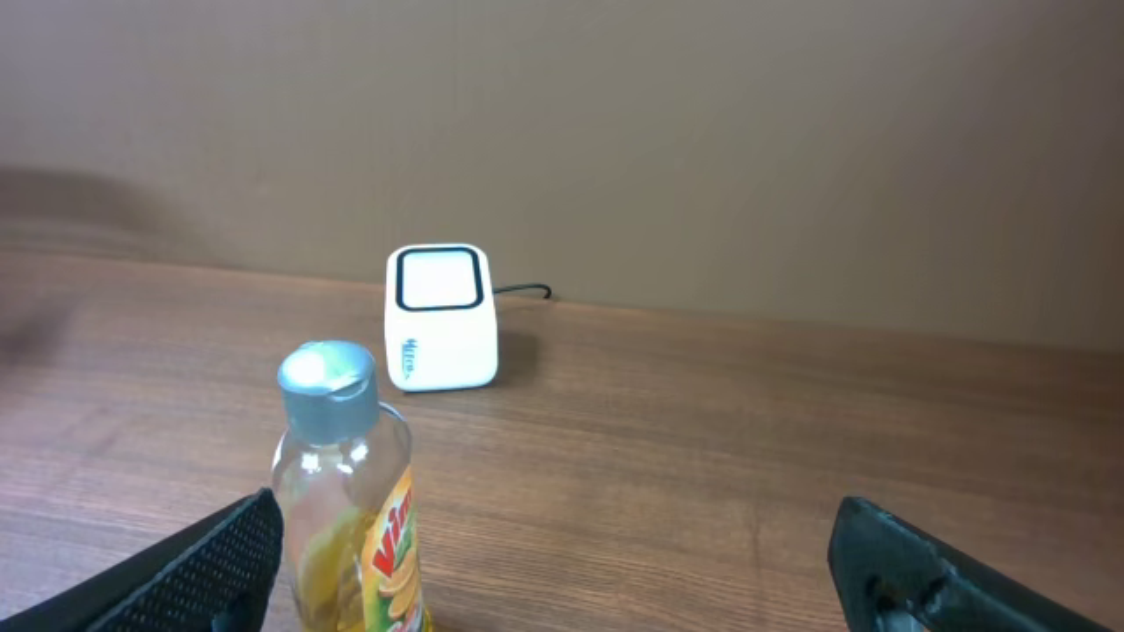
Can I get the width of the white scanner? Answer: 3.5 inches.
